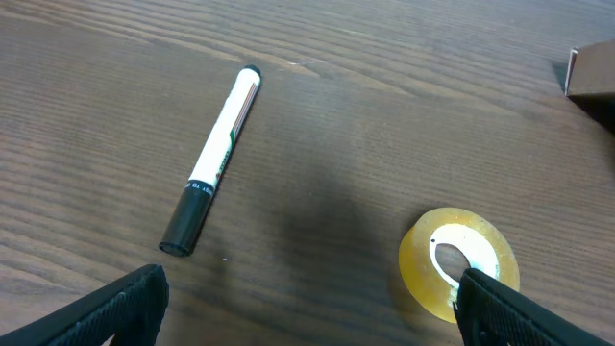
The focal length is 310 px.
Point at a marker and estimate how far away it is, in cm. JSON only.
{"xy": [178, 243], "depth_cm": 15.4}
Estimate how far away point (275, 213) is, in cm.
17.9
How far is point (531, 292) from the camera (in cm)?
16.7
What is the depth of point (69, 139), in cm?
19.3
